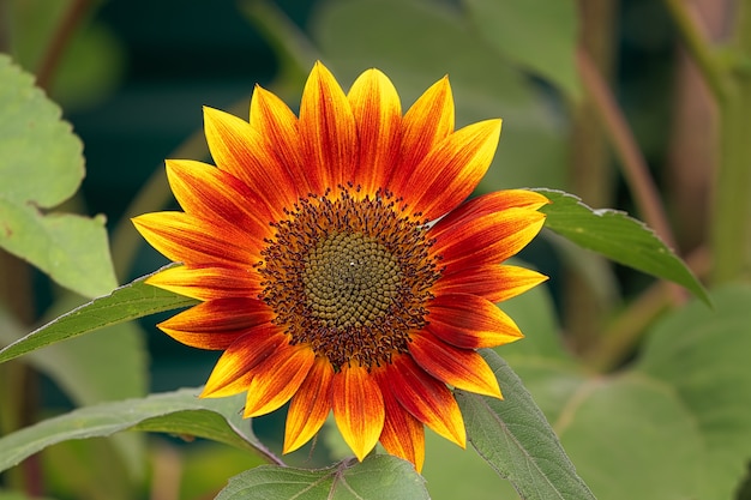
How wide is the orange petal at <328, 131> where the fingers would close on it, in m? Leave out the unit.
Answer: 0.016
check: width of the sunflower < 0.05 metres? Reply YES or NO.
Answer: NO
I'd like the real length of the orange petal at <328, 131>, please. Report lengths in m. Leave out the unit.
Answer: 0.036
With the gripper opened to 0.1 metres, will the flower disc florets fit between the fingers? Reply YES or NO.
Answer: YES
